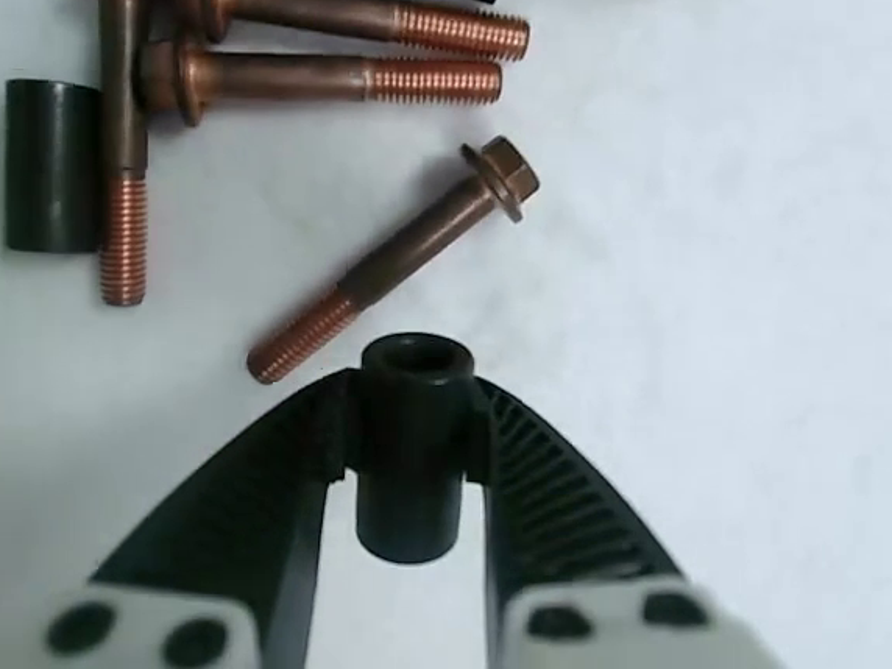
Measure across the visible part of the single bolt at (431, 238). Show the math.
Physical size ≈ 6.9 cm
Opposite edges: (305, 361), (520, 154)
Size in the image = sqrt((520 - 305)^2 + (361 - 154)^2) = 298 px
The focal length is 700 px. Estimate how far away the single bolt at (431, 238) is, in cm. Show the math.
Distance from the camera = focal length * physical size / size in the image = 700 * 6.9 / 298 = 16.2 cm
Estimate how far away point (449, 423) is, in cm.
12.0
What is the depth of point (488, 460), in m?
0.111
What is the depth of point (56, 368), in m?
0.172
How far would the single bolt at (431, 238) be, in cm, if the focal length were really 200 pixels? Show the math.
Distance from the camera = focal length * physical size / size in the image = 200 * 6.9 / 298 = 4.6 cm
